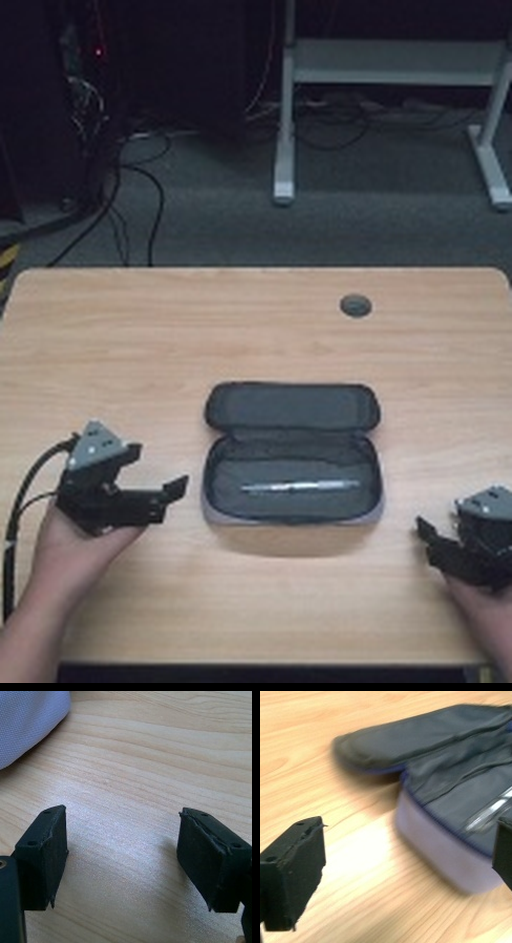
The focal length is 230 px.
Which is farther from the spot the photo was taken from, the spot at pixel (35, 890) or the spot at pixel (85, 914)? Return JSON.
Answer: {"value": "spot at pixel (85, 914)"}
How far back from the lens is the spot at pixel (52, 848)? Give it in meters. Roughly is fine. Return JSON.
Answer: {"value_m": 0.07}
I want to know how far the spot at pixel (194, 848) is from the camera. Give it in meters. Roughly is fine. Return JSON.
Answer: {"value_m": 0.09}
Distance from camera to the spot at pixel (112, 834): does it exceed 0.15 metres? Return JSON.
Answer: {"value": false}
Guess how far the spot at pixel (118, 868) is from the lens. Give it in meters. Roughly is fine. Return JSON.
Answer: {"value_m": 0.10}
